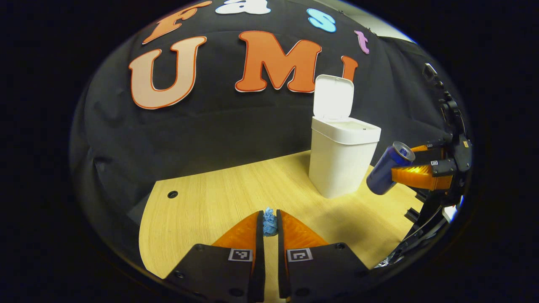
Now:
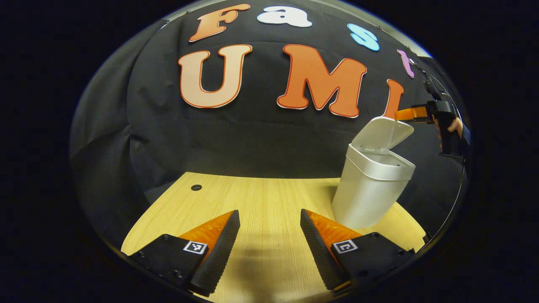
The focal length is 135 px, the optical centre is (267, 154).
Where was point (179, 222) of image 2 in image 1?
[173, 235]
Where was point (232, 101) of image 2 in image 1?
[188, 94]
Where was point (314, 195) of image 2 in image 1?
[289, 171]
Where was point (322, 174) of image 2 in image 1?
[292, 150]
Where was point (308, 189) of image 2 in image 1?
[281, 167]
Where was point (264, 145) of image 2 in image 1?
[228, 134]
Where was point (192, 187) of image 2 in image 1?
[168, 195]
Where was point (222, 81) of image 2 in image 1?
[175, 76]
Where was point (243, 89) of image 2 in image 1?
[199, 81]
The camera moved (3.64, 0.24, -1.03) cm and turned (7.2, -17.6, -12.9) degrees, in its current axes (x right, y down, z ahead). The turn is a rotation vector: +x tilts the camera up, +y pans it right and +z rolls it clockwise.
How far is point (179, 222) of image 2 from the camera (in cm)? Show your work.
Match in image 1: (173, 235)
Lens distortion: too large to triangulate
Estimated depth ≈ 33.3 cm
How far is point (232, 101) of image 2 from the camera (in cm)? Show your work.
Match in image 1: (188, 94)
Lens distortion: too large to triangulate
Estimated depth ≈ 43.9 cm
